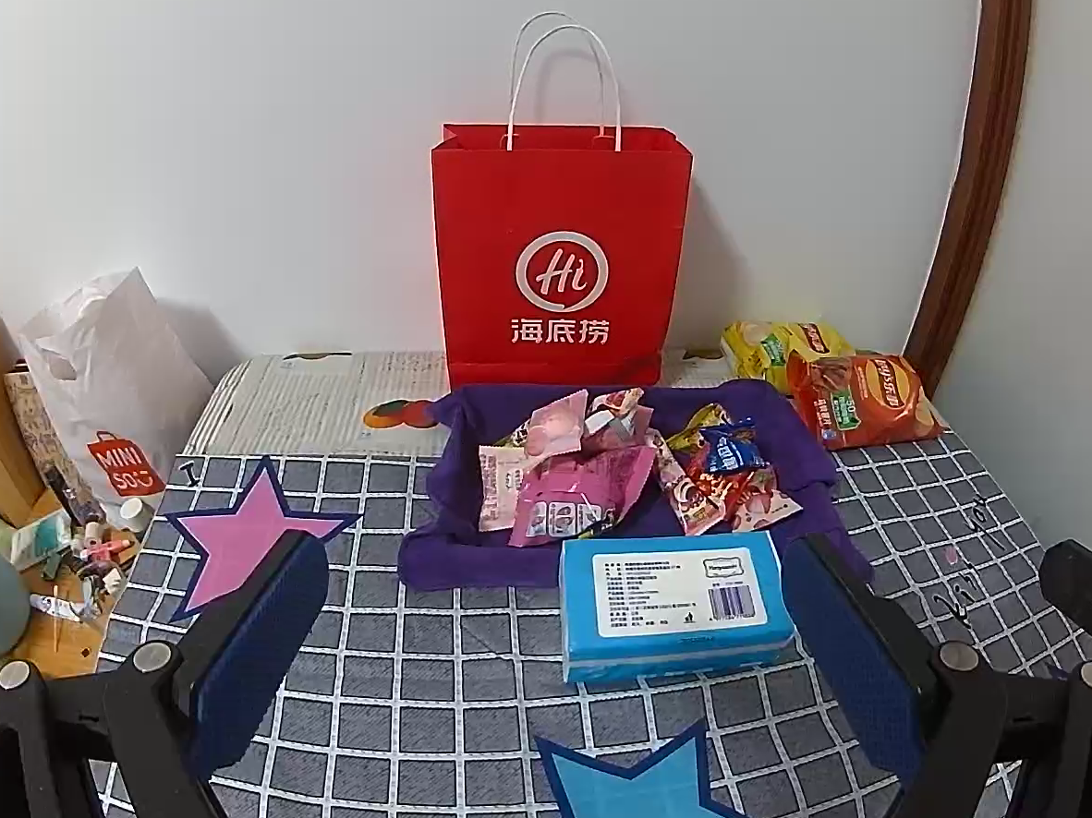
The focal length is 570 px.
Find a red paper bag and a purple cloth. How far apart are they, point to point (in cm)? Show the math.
Red paper bag: pixel (561, 262), depth ~ 50.6 cm
Purple cloth: pixel (795, 435), depth ~ 51.5 cm
Offset in the image plane ~ 27.9 cm
Depth offset = 51.5 - 50.6 = 0.9 cm
Distance = sqrt(offset in the image plane**2 + depth offset**2) = sqrt(27.9**2 + 0.9**2) = 27.9 cm
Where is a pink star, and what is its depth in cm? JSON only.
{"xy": [246, 533], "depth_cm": 42.8}
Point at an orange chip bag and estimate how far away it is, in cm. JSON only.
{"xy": [864, 399], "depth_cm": 54.7}
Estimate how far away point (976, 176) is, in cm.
58.0
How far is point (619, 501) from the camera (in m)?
0.442
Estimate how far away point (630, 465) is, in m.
0.463
